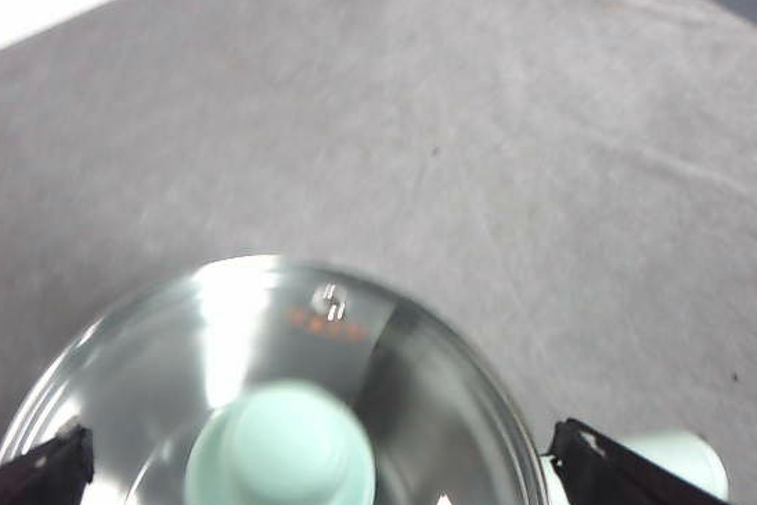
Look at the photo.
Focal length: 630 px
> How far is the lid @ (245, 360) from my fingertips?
roughly 10.7 centimetres
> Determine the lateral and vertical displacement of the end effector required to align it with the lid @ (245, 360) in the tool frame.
3.0 centimetres left; 3.2 centimetres down
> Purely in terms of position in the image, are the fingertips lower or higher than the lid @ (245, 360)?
lower
